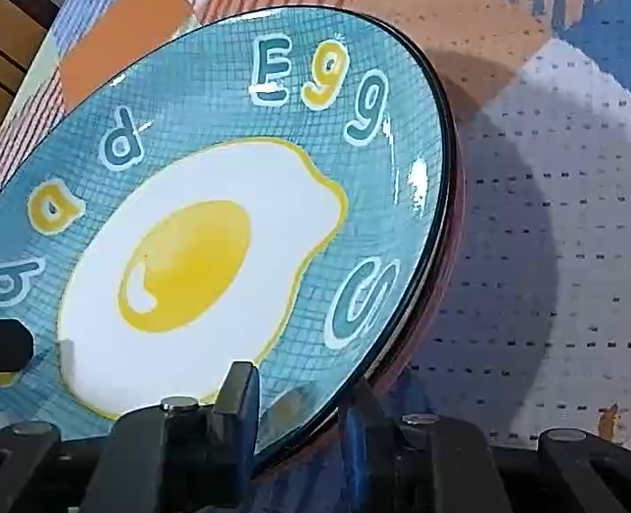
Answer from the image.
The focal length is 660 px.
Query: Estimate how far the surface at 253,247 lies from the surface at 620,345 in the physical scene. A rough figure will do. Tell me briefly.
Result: Roughly 12 centimetres.
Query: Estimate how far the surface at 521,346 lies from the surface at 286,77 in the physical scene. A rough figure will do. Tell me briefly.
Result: Roughly 12 centimetres.
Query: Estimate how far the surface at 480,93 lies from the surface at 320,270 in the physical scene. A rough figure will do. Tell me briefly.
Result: Roughly 13 centimetres.
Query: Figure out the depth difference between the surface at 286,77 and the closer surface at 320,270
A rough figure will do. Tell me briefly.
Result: Just about 4 centimetres.
